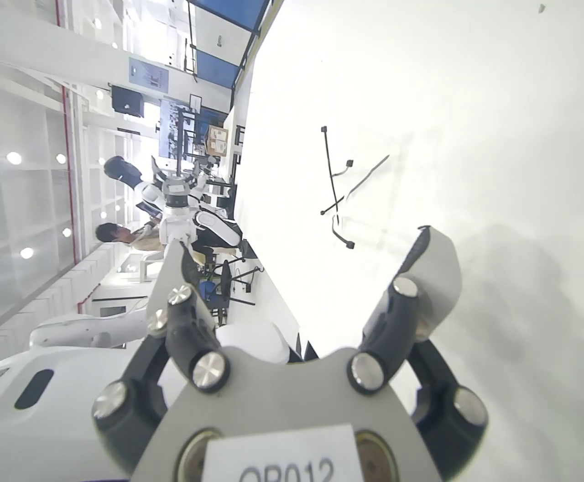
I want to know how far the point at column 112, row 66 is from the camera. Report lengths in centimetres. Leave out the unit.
325.8
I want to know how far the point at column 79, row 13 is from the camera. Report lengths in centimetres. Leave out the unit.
310.7
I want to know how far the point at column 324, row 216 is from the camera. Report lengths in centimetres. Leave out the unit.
25.4
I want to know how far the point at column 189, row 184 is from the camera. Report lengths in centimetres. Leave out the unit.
63.6
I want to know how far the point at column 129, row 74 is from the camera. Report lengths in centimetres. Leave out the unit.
338.8
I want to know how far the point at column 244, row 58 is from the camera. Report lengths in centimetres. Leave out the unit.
348.8
